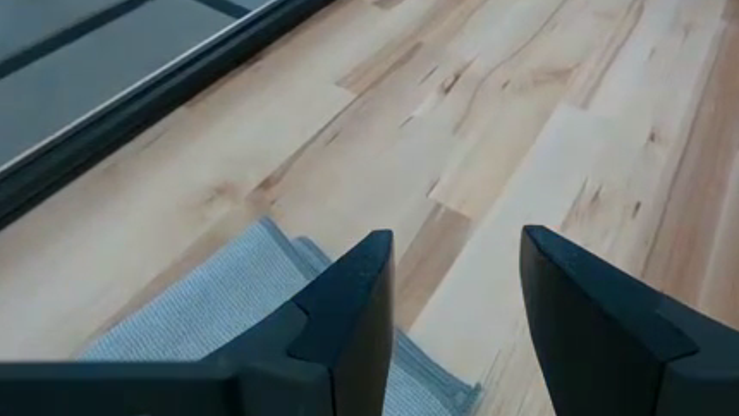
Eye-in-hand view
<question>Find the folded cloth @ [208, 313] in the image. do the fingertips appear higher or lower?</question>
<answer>The fingertips are higher in the image.</answer>
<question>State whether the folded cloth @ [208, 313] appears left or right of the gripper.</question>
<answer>Left, that's it.</answer>
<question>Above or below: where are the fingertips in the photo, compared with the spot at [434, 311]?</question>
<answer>The fingertips appear above the spot at [434, 311] in the photo.</answer>
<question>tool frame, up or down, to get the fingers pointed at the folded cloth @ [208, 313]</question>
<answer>It's down in the gripper's frame.</answer>
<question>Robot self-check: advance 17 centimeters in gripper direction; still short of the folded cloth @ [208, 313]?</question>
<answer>No</answer>
